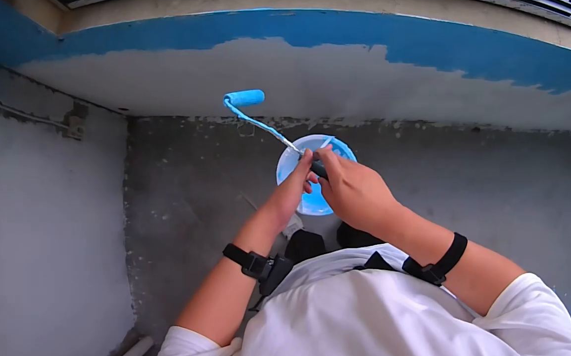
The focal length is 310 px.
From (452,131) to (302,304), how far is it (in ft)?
4.571

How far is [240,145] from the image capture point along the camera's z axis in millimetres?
1432

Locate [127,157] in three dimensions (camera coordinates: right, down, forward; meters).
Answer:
(-0.886, -0.091, 1.551)

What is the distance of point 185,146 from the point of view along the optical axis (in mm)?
1509

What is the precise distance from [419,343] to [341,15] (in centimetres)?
51.5

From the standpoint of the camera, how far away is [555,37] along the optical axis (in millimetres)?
424

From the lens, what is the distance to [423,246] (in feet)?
1.240

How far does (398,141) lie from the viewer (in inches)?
56.22

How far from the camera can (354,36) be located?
56.9 centimetres

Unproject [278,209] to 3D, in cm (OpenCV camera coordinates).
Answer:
(-1.1, 4.7, 45.5)

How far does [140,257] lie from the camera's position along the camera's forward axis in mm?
1548

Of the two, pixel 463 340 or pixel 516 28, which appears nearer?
pixel 463 340

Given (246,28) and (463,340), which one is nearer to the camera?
(463,340)

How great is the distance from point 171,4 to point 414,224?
56.5 centimetres

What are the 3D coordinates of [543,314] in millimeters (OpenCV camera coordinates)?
(278, 170, 230)

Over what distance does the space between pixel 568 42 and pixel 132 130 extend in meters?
1.869

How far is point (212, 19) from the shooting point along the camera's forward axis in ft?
1.674

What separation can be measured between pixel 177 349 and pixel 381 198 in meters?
0.349

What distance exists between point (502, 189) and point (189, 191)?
1.628 meters

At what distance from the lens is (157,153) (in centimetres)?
154.5
